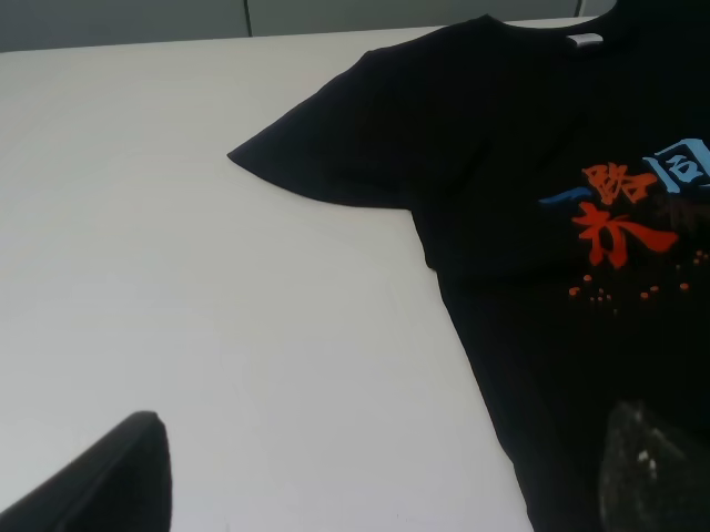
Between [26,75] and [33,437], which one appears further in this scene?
[26,75]

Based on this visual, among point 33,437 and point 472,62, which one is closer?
point 33,437

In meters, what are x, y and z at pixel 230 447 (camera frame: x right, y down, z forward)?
(-0.074, 0.111, 0.406)

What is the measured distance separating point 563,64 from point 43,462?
0.540 m

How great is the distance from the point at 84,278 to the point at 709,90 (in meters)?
0.548

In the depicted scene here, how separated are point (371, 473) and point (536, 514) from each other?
0.094 m

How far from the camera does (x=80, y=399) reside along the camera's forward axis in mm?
426

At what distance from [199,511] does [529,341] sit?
22.9 cm

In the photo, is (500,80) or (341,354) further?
(500,80)

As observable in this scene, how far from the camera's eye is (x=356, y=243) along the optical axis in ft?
1.663

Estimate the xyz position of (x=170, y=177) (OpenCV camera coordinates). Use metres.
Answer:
(-0.150, -0.069, 0.552)

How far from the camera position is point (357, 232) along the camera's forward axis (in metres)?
0.514

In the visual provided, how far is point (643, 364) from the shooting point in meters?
0.432

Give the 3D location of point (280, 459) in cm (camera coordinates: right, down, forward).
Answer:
(-4.4, 11.7, 40.1)

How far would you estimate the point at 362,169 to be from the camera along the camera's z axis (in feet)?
1.805

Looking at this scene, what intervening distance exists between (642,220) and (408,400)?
0.228 m

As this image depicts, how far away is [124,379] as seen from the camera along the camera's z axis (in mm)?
436

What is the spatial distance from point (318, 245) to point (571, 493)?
0.240 meters

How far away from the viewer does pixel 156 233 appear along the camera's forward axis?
0.515 m

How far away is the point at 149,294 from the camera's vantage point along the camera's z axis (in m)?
0.478

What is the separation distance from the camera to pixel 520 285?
472 millimetres
